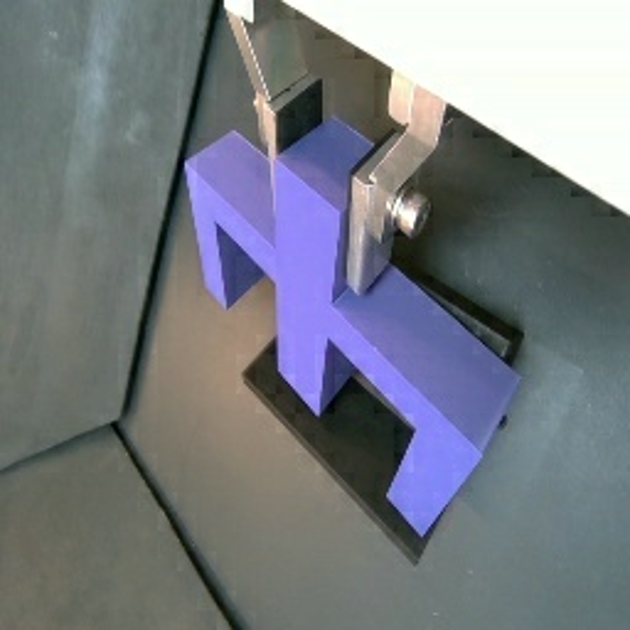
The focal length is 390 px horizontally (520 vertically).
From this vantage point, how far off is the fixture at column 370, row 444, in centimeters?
19.9 cm
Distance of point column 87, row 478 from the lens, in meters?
0.353 m
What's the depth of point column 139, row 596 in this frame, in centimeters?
29.8 cm
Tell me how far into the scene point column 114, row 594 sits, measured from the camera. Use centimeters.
30.1 cm
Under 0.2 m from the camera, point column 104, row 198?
no
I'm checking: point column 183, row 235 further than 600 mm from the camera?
no
